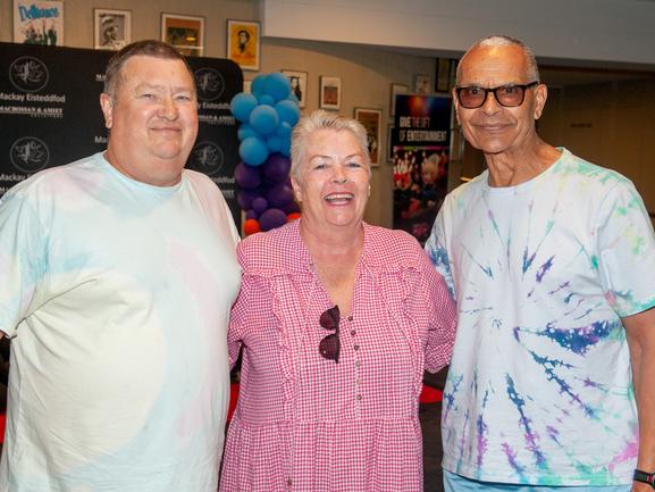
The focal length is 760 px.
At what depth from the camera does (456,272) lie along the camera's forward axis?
2172 mm

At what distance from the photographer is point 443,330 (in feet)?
7.36

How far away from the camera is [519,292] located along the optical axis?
1.95m

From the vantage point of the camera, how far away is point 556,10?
853 cm

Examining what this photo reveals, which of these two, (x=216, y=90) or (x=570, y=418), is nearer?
(x=570, y=418)

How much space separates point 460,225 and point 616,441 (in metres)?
0.71

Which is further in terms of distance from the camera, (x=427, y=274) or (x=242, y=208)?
(x=242, y=208)

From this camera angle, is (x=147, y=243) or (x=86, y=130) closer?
(x=147, y=243)

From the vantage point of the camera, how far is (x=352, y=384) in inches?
78.2

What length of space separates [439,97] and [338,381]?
7.12 meters

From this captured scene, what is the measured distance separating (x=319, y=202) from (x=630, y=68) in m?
8.99

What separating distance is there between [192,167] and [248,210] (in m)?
0.60

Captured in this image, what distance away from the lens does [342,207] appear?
2.06 meters

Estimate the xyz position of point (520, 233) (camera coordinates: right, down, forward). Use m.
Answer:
(0.50, -0.03, 1.96)

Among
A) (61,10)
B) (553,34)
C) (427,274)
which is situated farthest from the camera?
(553,34)

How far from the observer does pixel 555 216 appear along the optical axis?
1.92 metres

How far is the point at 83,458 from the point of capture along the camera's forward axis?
1.70 m

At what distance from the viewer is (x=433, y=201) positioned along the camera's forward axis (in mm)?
8749

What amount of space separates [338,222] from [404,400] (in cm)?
51

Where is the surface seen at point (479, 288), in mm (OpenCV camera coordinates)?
(409, 113, 2033)

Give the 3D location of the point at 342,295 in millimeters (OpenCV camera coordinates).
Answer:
(41, 138, 2092)

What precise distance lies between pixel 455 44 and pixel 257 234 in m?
6.36

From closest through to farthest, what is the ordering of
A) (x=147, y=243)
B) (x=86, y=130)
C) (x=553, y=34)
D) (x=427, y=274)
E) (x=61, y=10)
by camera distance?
(x=147, y=243) → (x=427, y=274) → (x=86, y=130) → (x=61, y=10) → (x=553, y=34)
